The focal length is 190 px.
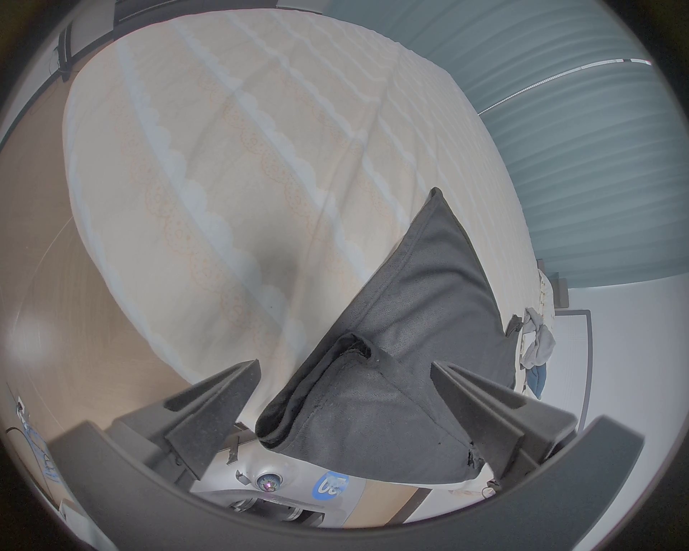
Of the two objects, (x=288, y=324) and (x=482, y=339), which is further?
(x=482, y=339)

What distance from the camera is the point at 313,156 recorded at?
13.6cm

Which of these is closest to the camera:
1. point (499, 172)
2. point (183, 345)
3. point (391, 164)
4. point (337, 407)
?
point (183, 345)

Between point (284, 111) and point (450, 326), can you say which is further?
point (450, 326)

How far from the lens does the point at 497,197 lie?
44.4 cm

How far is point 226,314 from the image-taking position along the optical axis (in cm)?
9.9

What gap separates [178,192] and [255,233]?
0.057 metres

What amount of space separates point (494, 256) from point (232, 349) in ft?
1.561

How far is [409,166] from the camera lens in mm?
204

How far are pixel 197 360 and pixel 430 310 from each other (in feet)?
0.680

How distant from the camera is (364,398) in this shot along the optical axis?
13.5 cm

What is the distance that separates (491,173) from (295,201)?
2.222ft

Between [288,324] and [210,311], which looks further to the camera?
[288,324]

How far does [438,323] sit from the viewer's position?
194mm

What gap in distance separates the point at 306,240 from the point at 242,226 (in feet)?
0.145

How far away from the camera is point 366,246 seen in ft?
0.515

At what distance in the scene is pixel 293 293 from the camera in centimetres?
12.0

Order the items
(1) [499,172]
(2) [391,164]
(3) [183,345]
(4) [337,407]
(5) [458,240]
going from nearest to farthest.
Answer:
(3) [183,345]
(4) [337,407]
(2) [391,164]
(5) [458,240]
(1) [499,172]

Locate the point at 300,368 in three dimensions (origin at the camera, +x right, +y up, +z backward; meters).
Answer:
(-0.028, -0.062, -0.115)

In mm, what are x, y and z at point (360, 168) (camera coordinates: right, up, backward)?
(17, 101, -161)

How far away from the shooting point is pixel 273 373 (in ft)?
0.358

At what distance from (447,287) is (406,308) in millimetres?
79

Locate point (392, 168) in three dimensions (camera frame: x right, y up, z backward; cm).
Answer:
(5.6, 12.0, -18.6)
